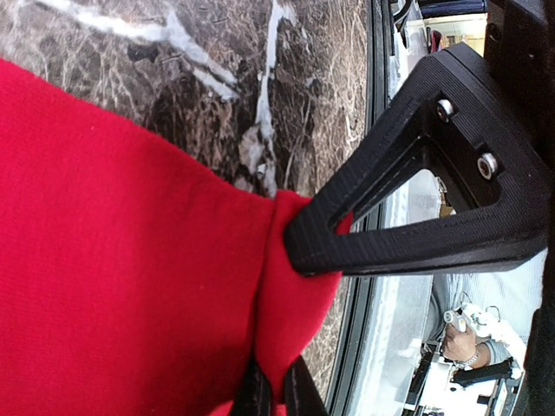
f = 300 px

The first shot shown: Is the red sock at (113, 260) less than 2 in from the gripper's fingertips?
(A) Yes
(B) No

B

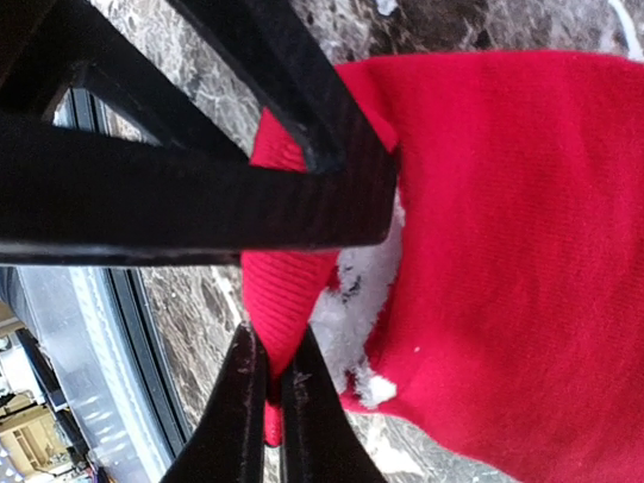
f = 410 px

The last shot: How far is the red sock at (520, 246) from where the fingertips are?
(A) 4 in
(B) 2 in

B

